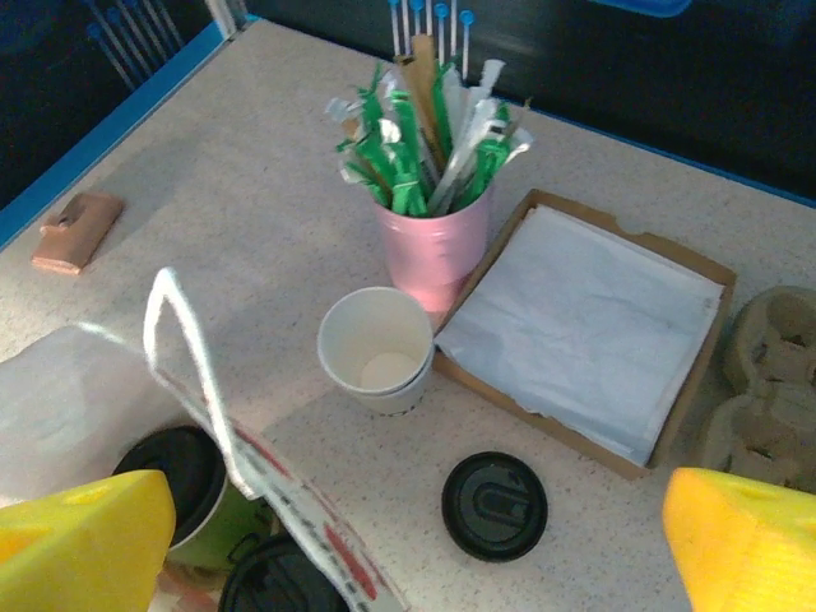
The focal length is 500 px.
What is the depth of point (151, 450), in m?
0.345
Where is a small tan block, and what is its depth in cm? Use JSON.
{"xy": [77, 230], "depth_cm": 60.0}
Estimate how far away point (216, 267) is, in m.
0.581
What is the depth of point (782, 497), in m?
0.076
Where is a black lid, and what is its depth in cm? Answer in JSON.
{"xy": [496, 506], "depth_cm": 41.0}
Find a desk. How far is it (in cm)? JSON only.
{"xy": [231, 191], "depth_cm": 63.2}
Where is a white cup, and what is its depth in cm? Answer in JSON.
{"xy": [376, 351], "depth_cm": 48.1}
